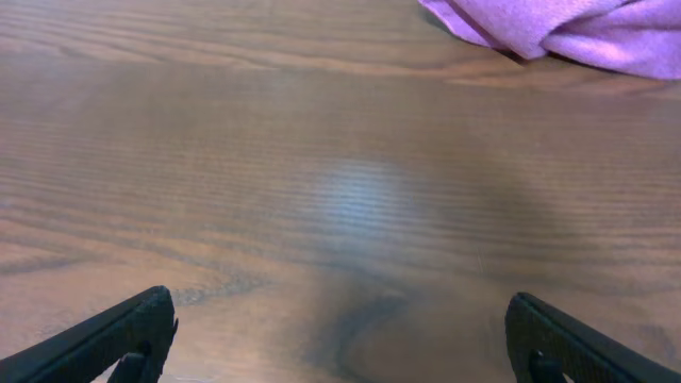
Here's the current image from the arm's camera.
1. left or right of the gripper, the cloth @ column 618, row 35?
Right
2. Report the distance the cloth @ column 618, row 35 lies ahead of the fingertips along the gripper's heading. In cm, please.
21.8 cm
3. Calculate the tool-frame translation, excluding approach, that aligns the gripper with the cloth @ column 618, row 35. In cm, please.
21.5 cm to the right and 7.0 cm up
